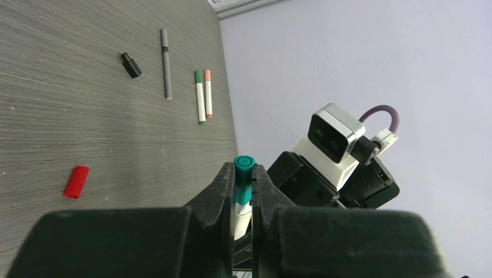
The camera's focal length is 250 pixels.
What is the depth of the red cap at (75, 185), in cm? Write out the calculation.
True size ≈ 3.1 cm
Opposite edges: (70, 198), (83, 166)
Size in pixels = √((83 − 70)² + (198 − 166)²) = 35 px
Distance from the camera = focal length × true size / size in pixels = 250 × 3.1 / 35 = 22.1 cm
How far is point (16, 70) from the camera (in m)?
0.210
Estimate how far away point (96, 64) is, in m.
0.291
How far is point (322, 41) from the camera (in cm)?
73.4
